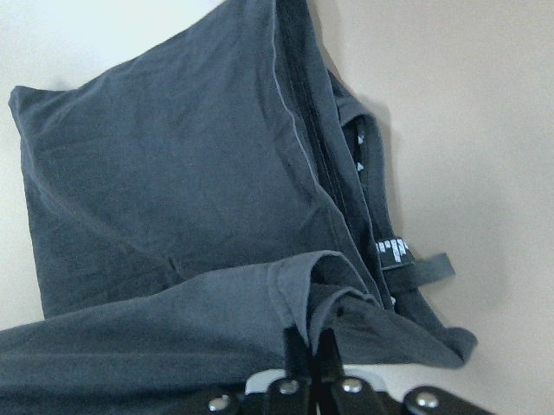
Where along the depth axis is the surface at [37, 109], counting from the camera? In centimeters, please. Round it.
Answer: Its depth is about 43 cm.
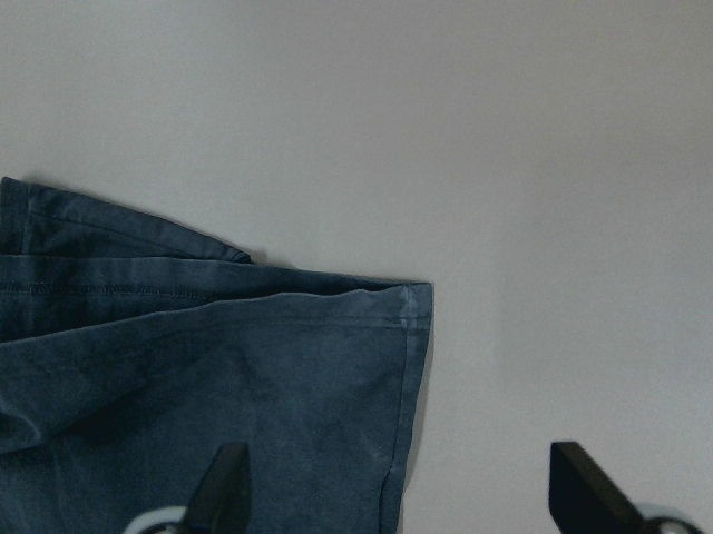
Where along the depth axis is the surface at [528, 464], counting from the camera? In centimeters, please. Round it.
Answer: Its depth is about 25 cm.
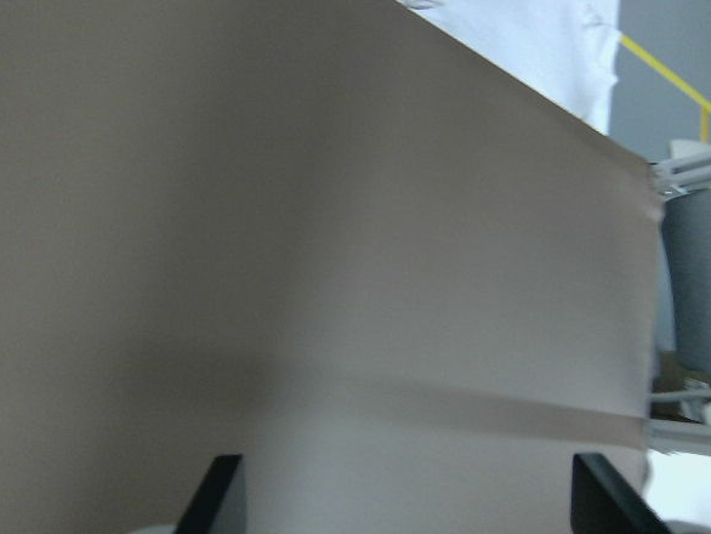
Where along the depth axis is the surface at [598, 528], counting from the camera? In centimeters, please. Round it.
Answer: Its depth is about 13 cm.
